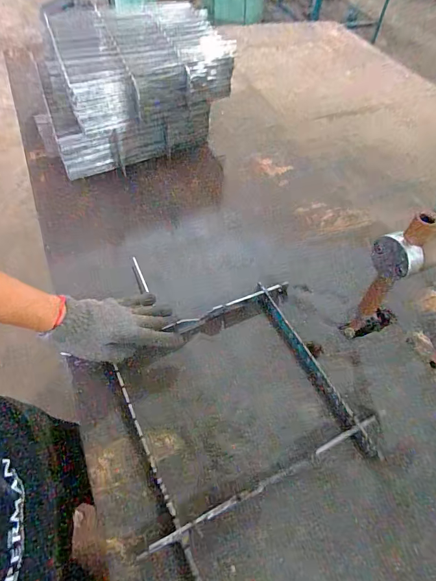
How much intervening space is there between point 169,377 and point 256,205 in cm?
44.6

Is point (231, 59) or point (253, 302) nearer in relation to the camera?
point (253, 302)

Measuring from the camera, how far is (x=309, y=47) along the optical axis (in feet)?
4.25

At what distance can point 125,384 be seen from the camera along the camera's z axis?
0.53 metres

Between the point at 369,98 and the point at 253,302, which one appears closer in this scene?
the point at 253,302

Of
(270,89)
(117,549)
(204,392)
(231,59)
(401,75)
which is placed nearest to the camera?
(117,549)

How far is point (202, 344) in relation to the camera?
600mm

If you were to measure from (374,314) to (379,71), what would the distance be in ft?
3.28

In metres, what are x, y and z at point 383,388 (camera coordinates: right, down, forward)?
(0.255, 0.152, 0.574)

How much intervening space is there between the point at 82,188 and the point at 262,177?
1.340 ft

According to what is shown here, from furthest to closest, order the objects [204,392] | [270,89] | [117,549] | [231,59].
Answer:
[270,89] > [231,59] > [204,392] > [117,549]

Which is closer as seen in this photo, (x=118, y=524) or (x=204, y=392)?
(x=118, y=524)

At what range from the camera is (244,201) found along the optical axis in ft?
2.75

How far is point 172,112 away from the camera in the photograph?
82.3 cm

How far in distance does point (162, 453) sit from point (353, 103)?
109.3 centimetres

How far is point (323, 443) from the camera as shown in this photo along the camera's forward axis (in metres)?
0.50

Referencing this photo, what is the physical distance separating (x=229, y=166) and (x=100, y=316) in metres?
0.54

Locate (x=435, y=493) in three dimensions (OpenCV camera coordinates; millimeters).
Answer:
(278, 261, 475)

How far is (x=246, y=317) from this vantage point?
2.062 feet

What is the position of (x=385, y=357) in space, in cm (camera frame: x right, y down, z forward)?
(27.4, 11.0, 60.9)

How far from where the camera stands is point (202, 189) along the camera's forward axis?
0.86 meters

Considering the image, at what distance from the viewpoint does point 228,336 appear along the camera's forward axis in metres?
0.61

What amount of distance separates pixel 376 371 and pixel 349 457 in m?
0.16
